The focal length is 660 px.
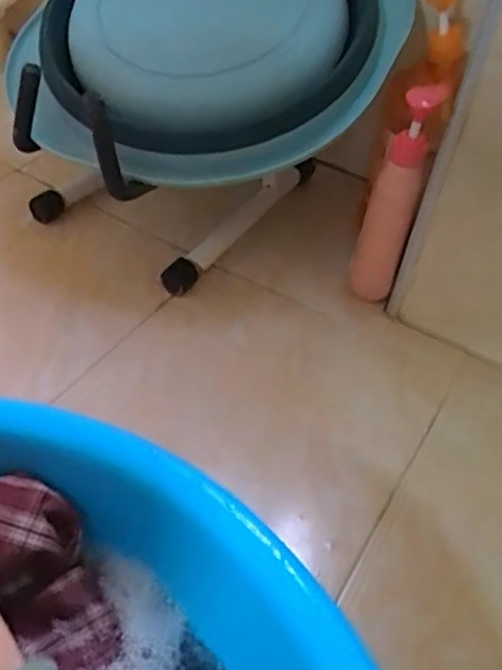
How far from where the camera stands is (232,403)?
62.2cm

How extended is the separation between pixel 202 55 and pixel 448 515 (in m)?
0.496

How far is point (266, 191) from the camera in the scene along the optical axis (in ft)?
2.707

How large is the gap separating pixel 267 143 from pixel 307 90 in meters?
0.061

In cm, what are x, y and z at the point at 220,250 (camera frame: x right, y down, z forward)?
(-3.5, -9.7, 75.0)

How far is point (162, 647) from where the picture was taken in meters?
0.371

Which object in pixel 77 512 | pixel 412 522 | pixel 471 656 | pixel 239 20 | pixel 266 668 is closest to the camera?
pixel 266 668

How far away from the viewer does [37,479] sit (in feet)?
1.231

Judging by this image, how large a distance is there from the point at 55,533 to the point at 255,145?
0.385 metres

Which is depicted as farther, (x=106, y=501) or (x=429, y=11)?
(x=429, y=11)

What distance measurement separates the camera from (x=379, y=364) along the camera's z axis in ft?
2.169

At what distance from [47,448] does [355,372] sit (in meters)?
0.357

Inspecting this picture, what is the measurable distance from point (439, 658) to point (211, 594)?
20.8 centimetres

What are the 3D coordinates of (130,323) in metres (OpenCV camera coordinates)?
(-0.124, -0.012, 0.680)

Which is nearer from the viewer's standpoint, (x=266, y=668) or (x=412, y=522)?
(x=266, y=668)

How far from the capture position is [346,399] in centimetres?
62.8

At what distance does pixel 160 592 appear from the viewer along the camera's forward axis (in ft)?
1.273

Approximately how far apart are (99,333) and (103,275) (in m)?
0.082

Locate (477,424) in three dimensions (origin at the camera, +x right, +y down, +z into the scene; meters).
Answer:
(0.211, 0.084, 0.612)

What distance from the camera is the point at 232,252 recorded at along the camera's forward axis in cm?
75.3

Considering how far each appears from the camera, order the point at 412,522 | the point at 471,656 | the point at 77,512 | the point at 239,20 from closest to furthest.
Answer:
the point at 77,512, the point at 471,656, the point at 412,522, the point at 239,20

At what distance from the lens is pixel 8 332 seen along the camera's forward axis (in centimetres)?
66.3

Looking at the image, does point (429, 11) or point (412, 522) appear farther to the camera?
point (429, 11)
